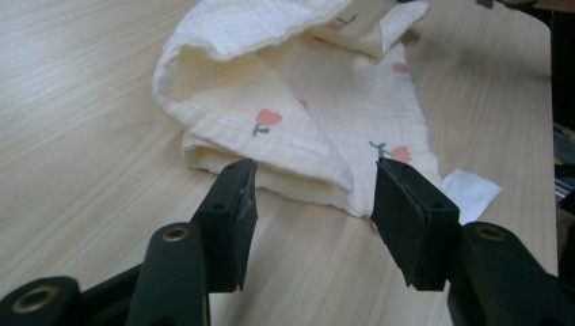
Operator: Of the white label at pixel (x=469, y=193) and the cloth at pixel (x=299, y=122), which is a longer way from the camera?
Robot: white label
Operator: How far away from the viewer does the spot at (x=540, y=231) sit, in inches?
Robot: 7.1
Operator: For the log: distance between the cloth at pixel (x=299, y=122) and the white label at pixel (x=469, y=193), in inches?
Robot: 4.7
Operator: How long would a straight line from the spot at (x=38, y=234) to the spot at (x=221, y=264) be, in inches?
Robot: 4.2
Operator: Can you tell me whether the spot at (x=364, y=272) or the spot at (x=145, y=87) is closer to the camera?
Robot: spot at (x=364, y=272)
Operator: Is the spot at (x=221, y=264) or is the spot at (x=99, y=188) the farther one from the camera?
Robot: spot at (x=99, y=188)
